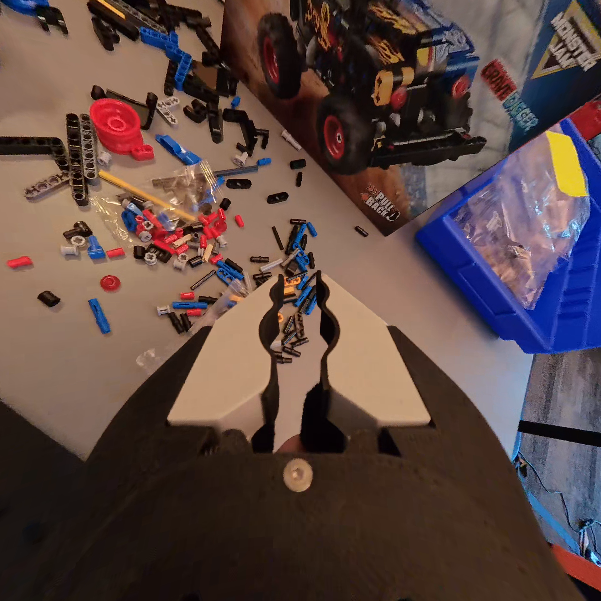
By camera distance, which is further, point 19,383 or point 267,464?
point 19,383

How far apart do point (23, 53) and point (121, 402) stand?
0.270m

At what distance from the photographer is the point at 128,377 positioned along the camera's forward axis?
0.169 meters

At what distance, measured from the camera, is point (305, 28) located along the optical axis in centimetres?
20.2

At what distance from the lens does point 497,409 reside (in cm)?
30.6

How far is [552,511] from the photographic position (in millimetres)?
1350

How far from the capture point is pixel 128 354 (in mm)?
172

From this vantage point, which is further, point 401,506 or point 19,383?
point 19,383

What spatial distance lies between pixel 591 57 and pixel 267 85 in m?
0.240

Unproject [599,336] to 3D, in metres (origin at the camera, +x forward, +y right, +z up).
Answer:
(0.264, 0.312, -0.038)

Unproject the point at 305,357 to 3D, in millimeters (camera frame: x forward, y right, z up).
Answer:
(223, 4, -50)

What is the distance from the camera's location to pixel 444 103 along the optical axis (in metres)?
0.184

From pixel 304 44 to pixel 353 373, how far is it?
0.272 m

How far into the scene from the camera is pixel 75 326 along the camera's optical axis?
0.539 feet

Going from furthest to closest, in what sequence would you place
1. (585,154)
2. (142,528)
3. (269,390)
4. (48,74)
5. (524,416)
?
(524,416) > (585,154) > (48,74) > (269,390) > (142,528)

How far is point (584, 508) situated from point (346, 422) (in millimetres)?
2455

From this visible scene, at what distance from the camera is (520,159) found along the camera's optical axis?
0.868ft
